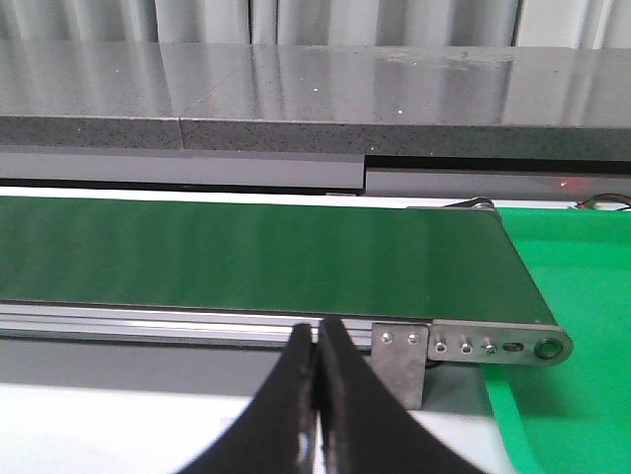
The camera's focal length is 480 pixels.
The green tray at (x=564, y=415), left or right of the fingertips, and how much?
right by 0.15 metres

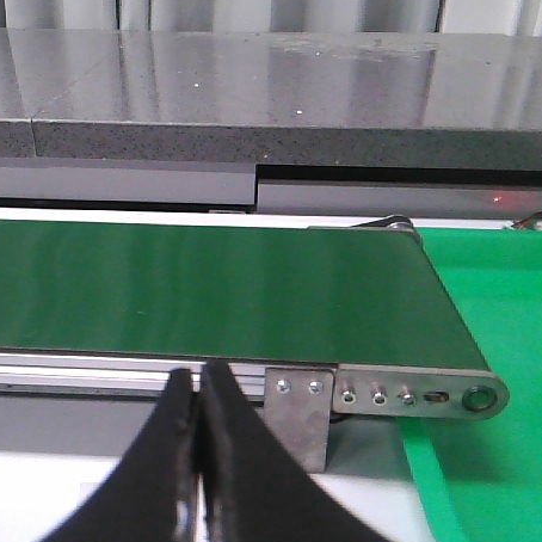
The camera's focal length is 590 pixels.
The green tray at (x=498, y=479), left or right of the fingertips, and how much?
right by 0.15 metres

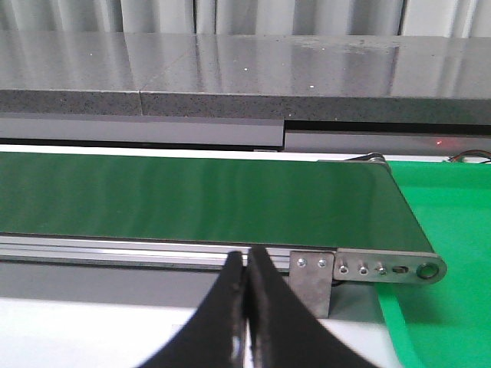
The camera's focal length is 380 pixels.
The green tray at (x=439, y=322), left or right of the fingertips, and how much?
right by 0.15 metres

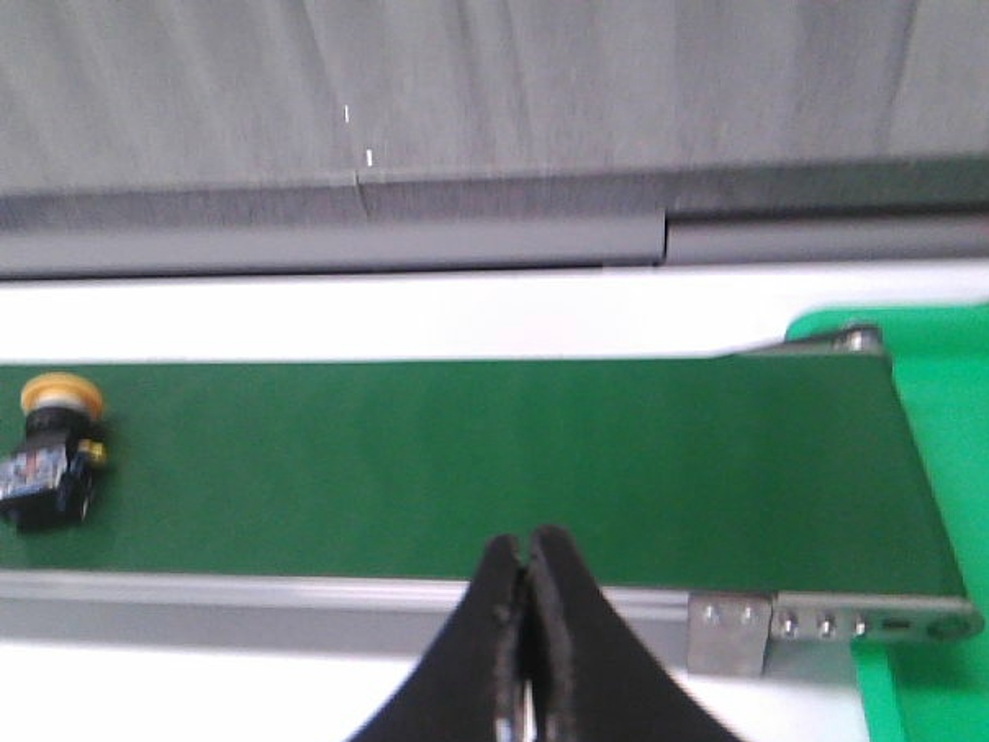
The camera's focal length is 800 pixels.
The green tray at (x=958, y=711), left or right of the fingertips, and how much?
right by 0.19 metres

